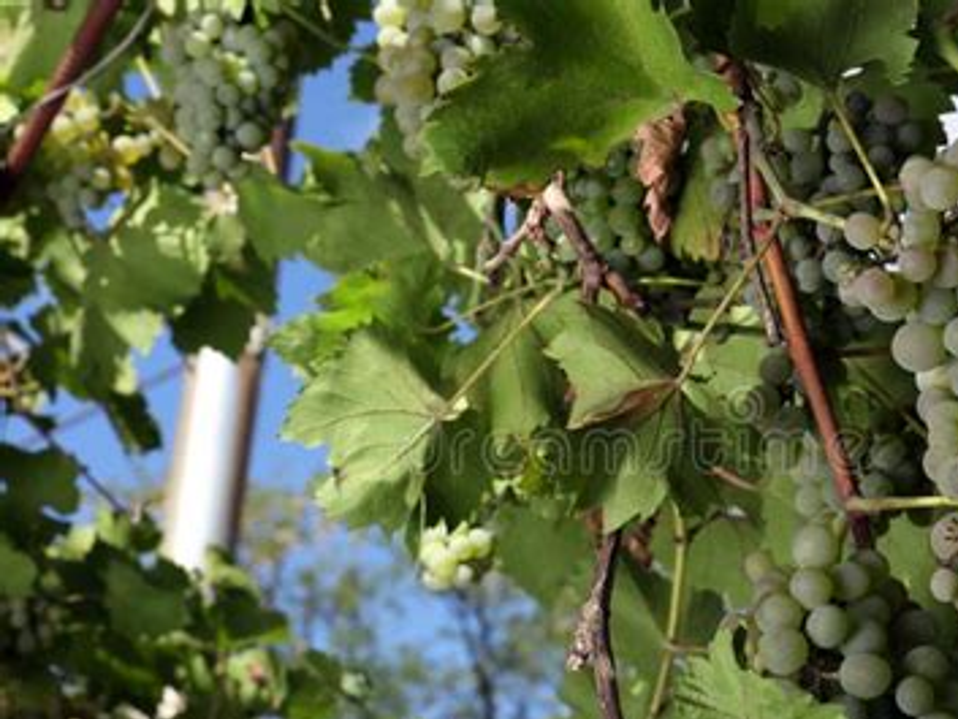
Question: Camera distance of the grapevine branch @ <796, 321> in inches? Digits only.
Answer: 32.5

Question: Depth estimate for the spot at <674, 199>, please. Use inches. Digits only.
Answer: 36.7

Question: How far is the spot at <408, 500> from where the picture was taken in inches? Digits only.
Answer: 36.8

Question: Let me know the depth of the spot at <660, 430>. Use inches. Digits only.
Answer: 34.5

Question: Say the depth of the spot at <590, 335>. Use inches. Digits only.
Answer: 34.1

